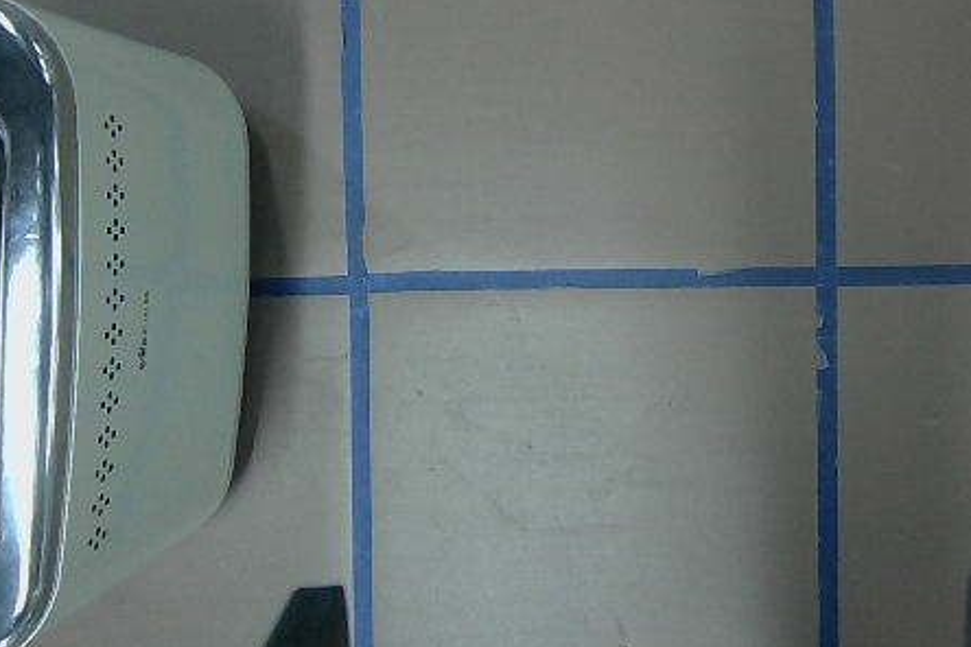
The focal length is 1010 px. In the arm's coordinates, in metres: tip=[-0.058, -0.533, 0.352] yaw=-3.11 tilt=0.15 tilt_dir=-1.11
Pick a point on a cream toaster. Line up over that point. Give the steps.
Cream toaster: at (20, 392)
Spot straight below the gripper: (649, 369)
Gap right in the image ≈ -0.224 m
Gap up in the image ≈ 0.014 m, after correcting for the viewing angle (in raw pixels, the point is below the landing spot)
Image right, in the arm's axes = (cos(yaw), sin(yaw)) = (cos(-3.11), sin(-3.11)) = (-1.000, -0.032)
Image up, in the arm's axes = (-sin(yaw), cos(yaw)) = (0.032, -1.000)
Move = gap right * image right + gap up * image up = -0.224 * (-1.000, -0.032) + 0.014 * (0.032, -1.000) = (0.224, -0.007) m
New position = tip + move = (-0.058, -0.533) + (0.224, -0.007) = (0.166, -0.540) m
Distance to move = sqrt(0.224^2 + (-0.007)^2) = 0.224 m
Lined up before moving (within 0.02 m)? 0.224 >= 0.02, so no
